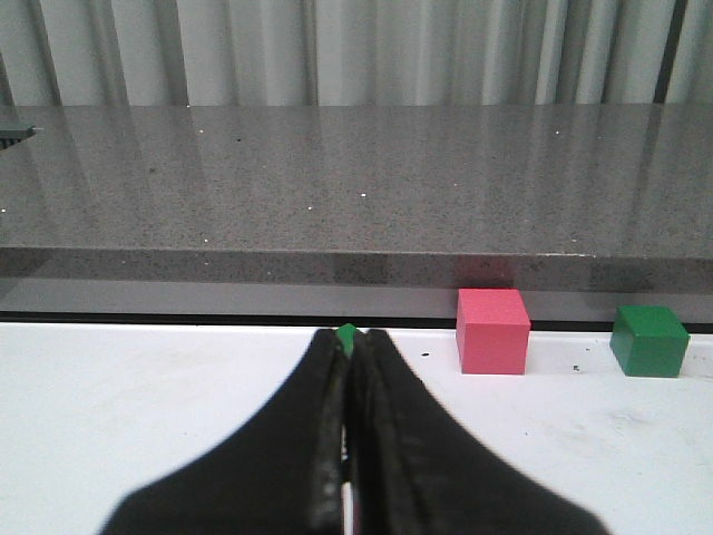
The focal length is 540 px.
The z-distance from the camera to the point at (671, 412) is 48cm.
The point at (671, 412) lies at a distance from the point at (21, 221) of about 71cm.
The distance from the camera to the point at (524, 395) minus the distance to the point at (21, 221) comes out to -14cm.
